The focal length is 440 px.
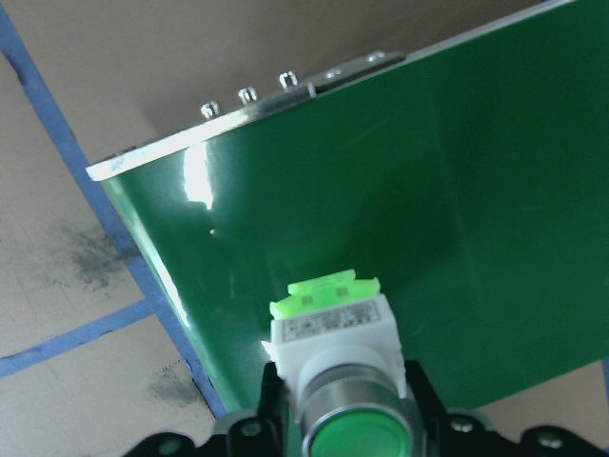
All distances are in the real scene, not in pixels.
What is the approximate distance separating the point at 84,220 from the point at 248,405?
12.3 centimetres

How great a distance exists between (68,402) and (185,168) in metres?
0.185

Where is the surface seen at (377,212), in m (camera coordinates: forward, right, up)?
(0.162, 0.025, 0.005)

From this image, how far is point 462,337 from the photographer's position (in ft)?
0.595

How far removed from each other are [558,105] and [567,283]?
0.072m

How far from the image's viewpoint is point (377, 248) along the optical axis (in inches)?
6.53

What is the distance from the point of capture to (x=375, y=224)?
6.42 inches

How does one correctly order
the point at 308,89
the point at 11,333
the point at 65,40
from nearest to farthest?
the point at 308,89, the point at 65,40, the point at 11,333

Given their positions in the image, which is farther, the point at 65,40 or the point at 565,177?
the point at 65,40

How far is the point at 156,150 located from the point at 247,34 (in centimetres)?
9.0

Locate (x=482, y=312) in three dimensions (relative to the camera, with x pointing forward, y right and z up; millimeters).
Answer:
(179, 70, -35)

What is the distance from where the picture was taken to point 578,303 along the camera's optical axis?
183 mm

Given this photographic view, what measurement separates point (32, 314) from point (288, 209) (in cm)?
16.7

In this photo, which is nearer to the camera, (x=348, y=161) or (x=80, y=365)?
(x=348, y=161)

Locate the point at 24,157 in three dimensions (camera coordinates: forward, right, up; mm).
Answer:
(208, -136, 32)

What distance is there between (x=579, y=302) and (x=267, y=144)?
0.472 ft

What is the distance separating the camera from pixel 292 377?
13.5 centimetres

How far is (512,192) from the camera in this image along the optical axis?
16.6 centimetres

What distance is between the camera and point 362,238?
0.164 metres

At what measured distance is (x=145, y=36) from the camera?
7.81 inches

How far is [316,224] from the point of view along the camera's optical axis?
16.0 centimetres

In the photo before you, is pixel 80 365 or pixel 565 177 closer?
pixel 565 177

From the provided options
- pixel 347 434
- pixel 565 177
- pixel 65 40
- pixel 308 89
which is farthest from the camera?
pixel 65 40
